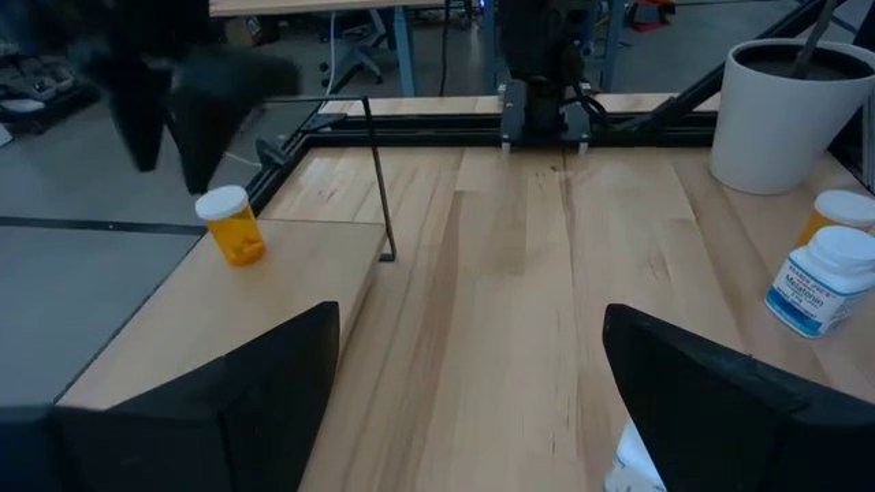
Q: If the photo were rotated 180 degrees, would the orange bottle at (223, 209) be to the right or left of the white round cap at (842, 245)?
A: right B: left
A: A
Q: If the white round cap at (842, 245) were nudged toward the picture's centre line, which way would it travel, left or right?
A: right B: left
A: B
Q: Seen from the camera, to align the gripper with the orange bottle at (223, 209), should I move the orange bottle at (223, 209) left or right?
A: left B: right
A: B
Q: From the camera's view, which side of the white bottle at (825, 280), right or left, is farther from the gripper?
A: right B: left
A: A
